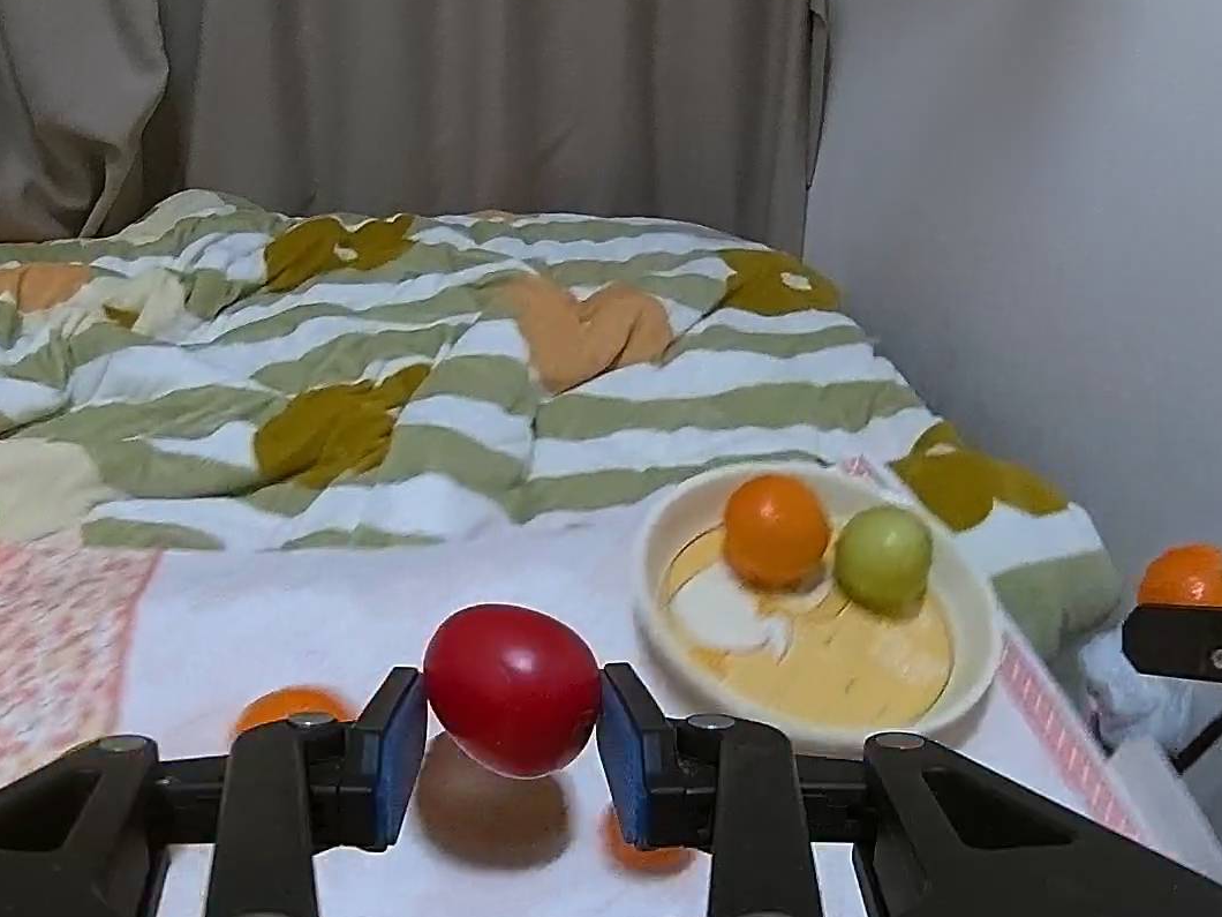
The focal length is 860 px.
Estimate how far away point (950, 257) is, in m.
1.070
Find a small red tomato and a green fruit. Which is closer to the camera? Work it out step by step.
Small red tomato: at (510, 675), depth: about 14.0 cm
Green fruit: at (881, 555), depth: about 41.9 cm
Depths: 14.0 < 41.9
Closer to the camera: small red tomato
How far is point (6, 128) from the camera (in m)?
1.122
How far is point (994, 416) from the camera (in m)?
1.030
